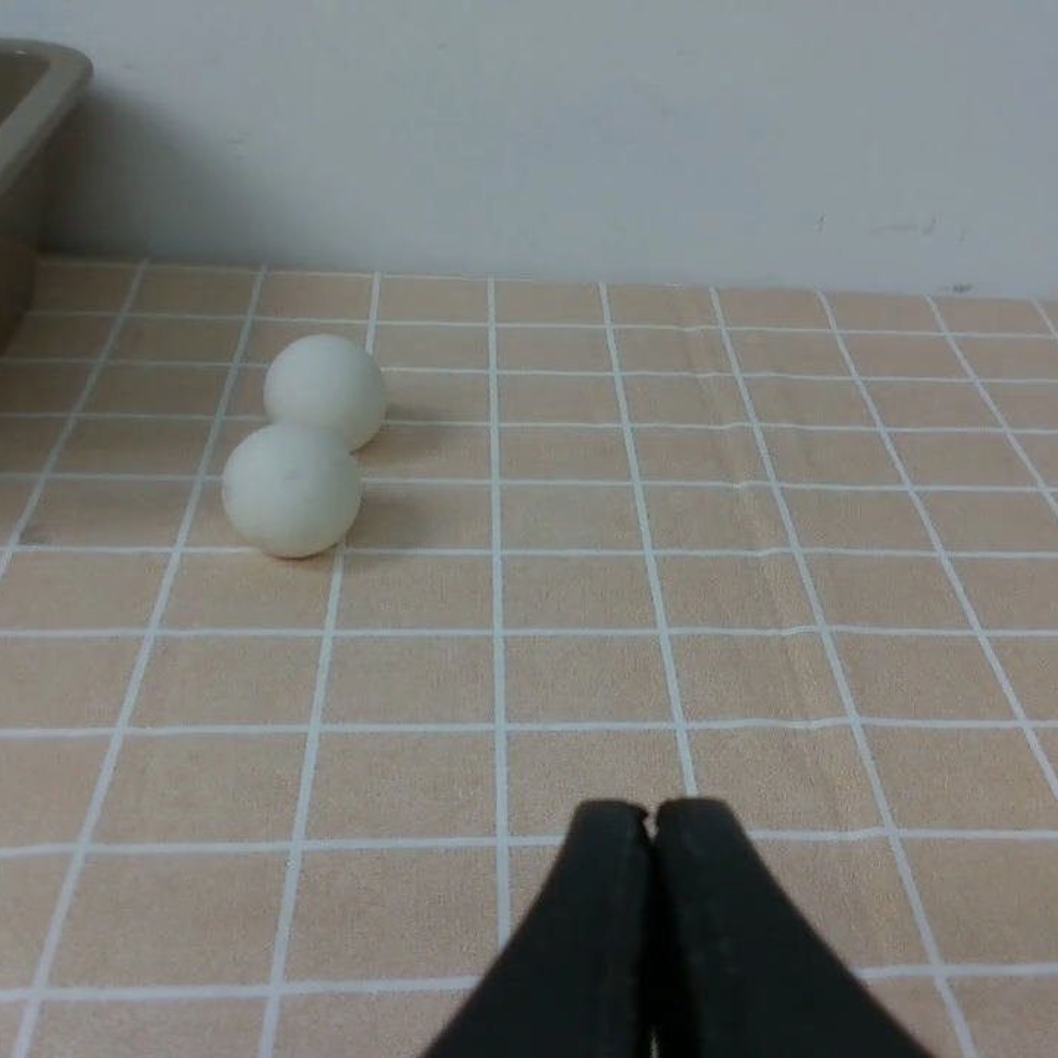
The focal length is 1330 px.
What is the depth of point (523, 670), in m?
0.370
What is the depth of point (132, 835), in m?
0.313
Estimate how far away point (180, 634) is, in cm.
37.2
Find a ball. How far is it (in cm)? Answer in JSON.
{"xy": [288, 479], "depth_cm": 38.0}
